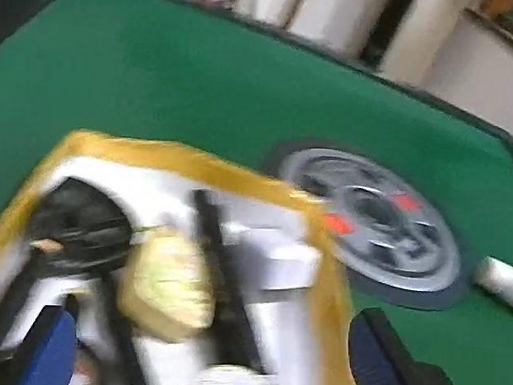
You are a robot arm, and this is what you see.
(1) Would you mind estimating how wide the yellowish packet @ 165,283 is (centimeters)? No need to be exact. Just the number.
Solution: 5
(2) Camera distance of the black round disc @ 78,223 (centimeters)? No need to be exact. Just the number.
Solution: 28
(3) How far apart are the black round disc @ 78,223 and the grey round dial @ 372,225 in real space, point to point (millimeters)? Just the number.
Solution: 277
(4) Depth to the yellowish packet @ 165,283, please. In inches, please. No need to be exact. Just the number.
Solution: 10
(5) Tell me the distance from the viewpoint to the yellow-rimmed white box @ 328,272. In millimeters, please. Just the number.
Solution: 304
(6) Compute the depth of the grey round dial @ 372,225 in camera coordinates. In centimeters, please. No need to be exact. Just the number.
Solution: 44
